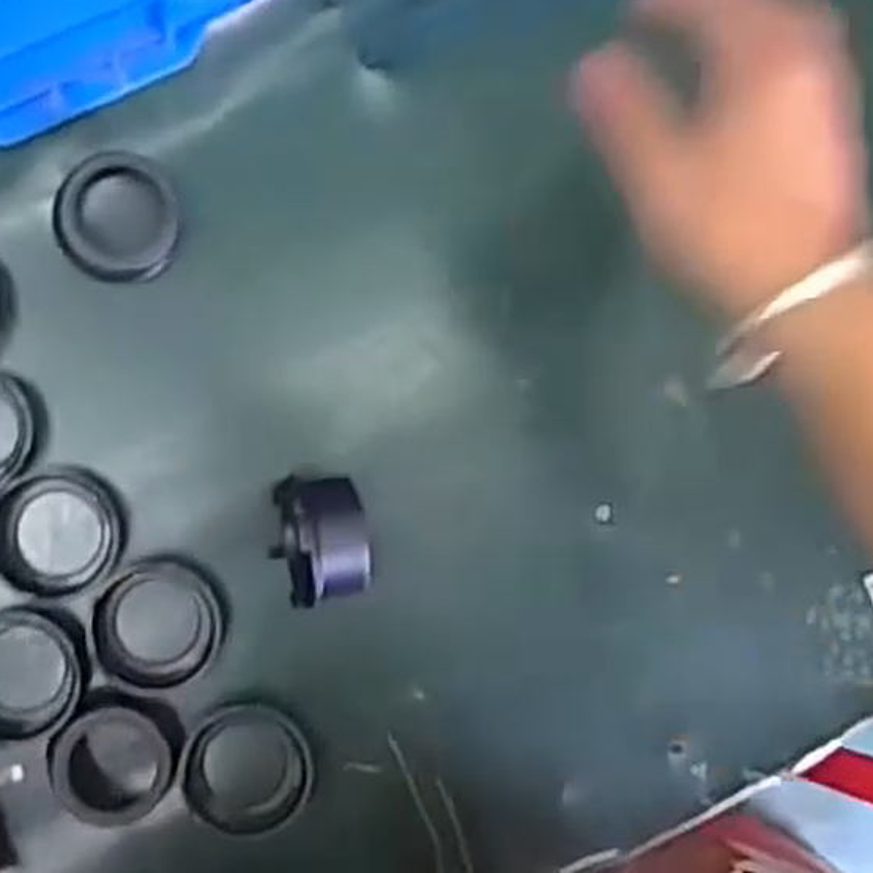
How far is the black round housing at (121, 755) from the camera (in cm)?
51.7
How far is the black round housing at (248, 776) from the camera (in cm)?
52.5
